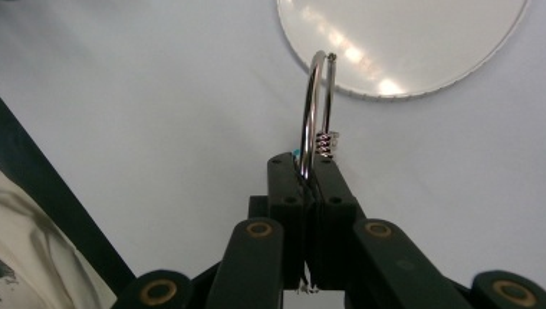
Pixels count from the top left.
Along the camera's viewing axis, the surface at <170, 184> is 276 millimetres out.
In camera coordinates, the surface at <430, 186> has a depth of 226 millimetres.
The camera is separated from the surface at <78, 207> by 390 millimetres.
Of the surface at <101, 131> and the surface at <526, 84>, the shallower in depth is the surface at <526, 84>.
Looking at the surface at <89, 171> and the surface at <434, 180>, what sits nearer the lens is the surface at <434, 180>.
